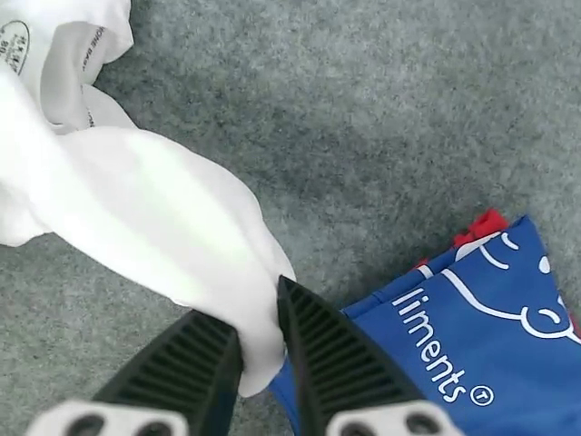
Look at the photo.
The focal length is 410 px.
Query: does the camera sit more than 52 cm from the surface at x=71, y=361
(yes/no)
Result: no
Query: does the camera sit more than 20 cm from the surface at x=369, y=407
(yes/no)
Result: no
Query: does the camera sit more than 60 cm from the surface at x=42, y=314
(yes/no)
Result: no
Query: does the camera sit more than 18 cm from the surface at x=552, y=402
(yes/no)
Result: yes
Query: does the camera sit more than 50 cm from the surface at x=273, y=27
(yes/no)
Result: no
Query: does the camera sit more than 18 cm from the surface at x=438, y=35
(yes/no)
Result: yes
